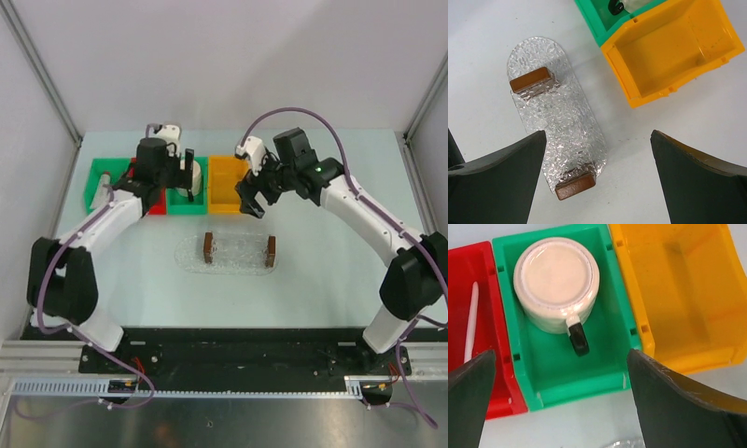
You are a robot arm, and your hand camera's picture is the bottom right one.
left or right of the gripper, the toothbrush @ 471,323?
left
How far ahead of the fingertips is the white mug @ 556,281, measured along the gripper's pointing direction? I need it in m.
0.106 m
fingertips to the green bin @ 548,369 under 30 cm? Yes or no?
yes
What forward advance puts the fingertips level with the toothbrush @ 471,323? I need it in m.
0.107 m
